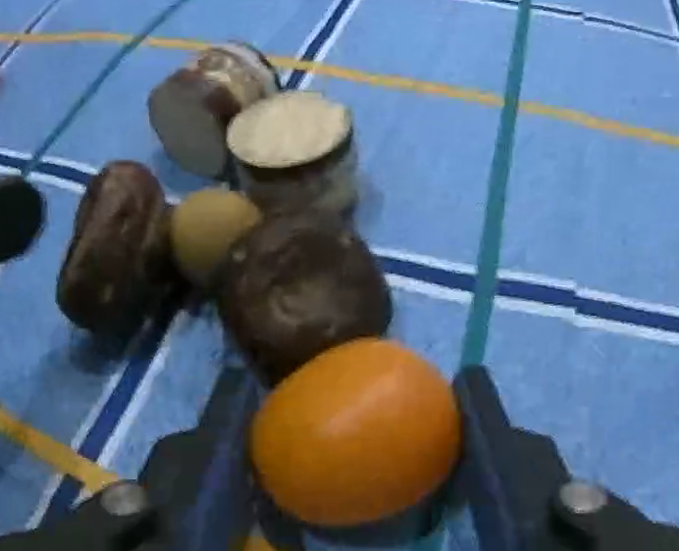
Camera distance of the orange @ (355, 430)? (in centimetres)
Around 9.9 centimetres.
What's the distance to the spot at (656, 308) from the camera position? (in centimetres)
14.2 centimetres or so.
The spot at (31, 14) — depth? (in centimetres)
It's about 26.9 centimetres away.
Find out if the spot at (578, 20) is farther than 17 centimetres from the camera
yes
